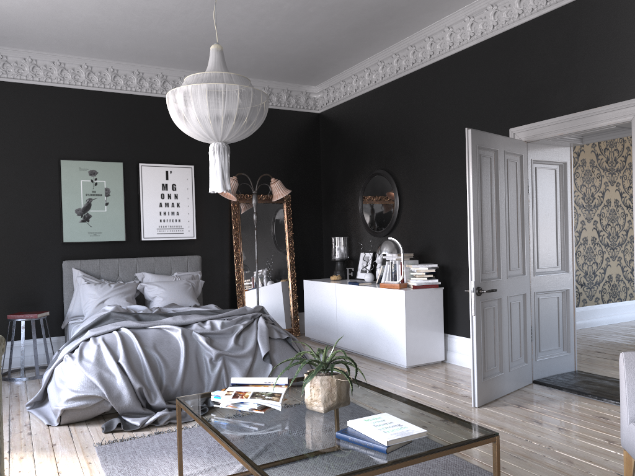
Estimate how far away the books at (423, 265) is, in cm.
639.5
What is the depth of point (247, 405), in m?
2.995
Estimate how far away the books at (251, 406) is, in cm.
296.8
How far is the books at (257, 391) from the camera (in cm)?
294.9
